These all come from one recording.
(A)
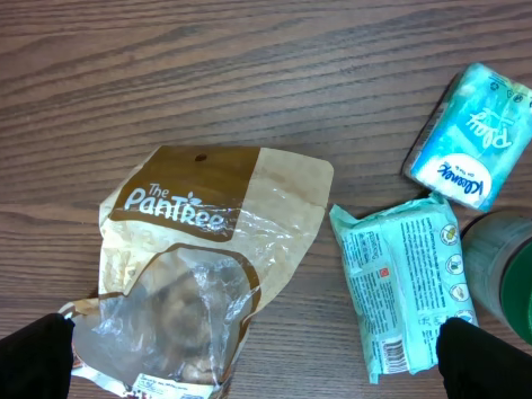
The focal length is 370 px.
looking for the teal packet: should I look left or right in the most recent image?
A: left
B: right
B
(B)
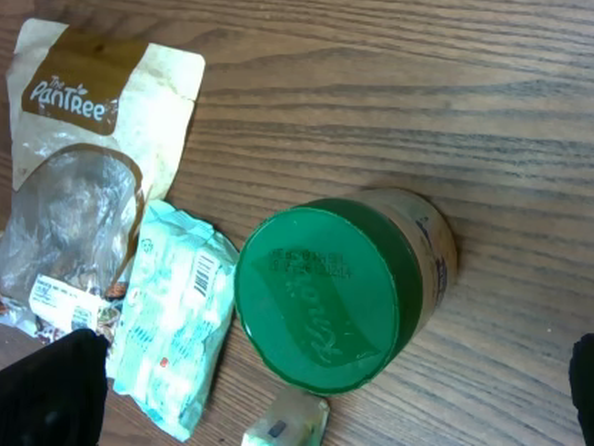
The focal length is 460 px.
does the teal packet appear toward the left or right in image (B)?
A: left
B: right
A
